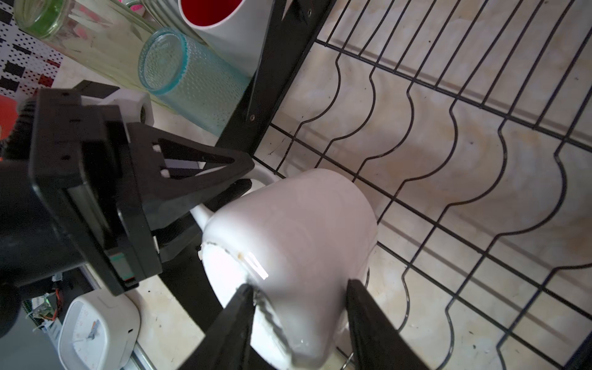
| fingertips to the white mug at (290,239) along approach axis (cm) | 0.6 |
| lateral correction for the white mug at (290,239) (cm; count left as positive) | +0.4 |
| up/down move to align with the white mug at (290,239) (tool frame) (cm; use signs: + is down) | -2.8 |
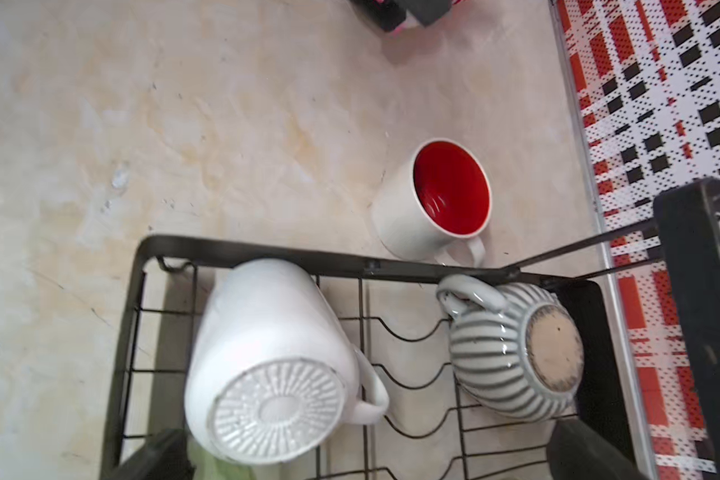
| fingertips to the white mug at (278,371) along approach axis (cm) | 8.2 |
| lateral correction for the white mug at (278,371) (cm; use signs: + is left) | +4.6 |
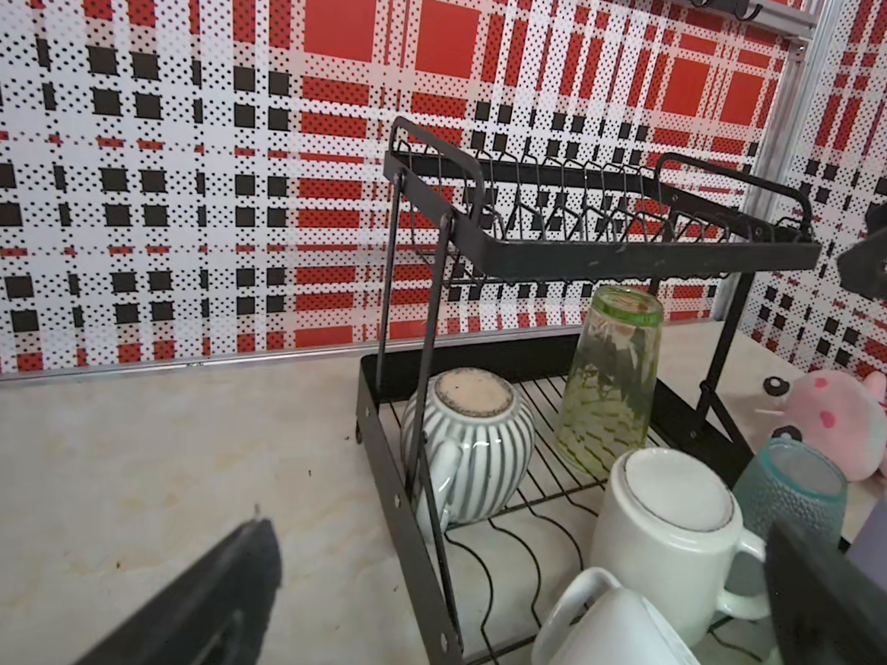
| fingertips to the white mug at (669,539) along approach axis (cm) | 13.0 |
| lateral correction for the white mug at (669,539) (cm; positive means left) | -8.6 |
